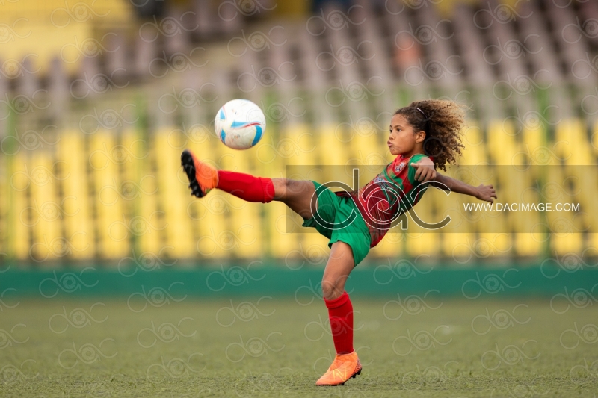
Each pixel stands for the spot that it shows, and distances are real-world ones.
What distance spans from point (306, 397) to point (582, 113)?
36.8ft

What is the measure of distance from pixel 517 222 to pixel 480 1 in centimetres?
727

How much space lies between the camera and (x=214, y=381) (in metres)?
8.34

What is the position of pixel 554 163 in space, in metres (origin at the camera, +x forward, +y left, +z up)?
(17.86, -2.76, 0.39)

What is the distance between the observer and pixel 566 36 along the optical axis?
73.9ft

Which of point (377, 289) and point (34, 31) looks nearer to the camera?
point (377, 289)

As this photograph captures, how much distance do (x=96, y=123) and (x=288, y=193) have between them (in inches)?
451

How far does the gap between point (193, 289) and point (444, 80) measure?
5047mm

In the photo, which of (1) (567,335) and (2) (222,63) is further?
(2) (222,63)

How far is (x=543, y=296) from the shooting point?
1769 cm

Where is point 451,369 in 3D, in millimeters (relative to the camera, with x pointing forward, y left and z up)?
(9203, -853, -951)

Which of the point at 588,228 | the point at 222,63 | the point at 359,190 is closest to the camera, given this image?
the point at 359,190

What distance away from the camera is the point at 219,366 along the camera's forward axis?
31.4 feet

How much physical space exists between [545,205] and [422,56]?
19.4ft

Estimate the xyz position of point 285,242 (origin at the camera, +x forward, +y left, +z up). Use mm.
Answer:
(18703, 148, -492)

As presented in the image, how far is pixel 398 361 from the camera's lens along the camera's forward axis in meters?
9.98

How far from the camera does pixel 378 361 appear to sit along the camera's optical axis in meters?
10.0

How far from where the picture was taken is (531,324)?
13.7 meters

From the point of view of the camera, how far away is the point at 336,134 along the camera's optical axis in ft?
61.8

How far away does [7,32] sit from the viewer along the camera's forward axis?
27.1 metres

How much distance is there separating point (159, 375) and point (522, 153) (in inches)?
387

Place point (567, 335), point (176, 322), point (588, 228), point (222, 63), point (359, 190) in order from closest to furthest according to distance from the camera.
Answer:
1. point (359, 190)
2. point (567, 335)
3. point (176, 322)
4. point (588, 228)
5. point (222, 63)

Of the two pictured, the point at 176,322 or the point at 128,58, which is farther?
the point at 128,58
